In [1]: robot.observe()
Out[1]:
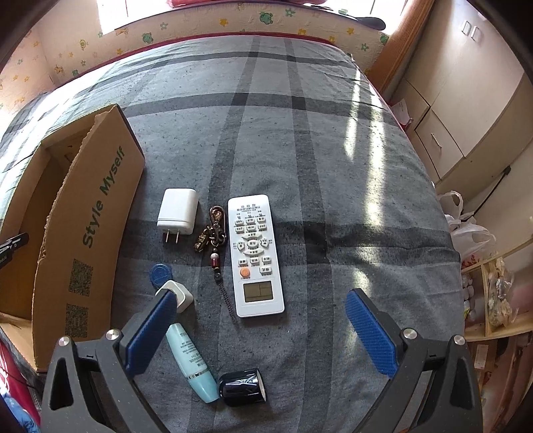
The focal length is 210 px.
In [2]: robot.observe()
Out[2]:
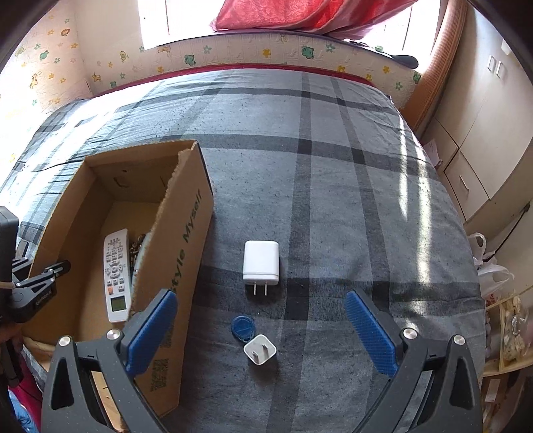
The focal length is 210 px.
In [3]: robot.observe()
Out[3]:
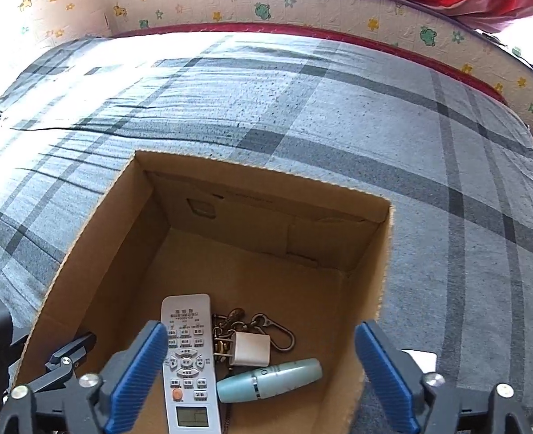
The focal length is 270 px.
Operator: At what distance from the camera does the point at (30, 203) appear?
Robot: ~352 mm.
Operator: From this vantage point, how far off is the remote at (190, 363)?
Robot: ~199 mm.
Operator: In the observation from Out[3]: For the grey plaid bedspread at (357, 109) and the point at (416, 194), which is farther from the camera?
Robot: The grey plaid bedspread at (357, 109).
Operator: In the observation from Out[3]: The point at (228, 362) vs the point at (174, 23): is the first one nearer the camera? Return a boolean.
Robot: True
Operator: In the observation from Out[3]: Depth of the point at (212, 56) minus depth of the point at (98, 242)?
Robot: ~442 mm.
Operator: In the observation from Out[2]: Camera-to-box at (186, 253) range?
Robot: ~210 mm.
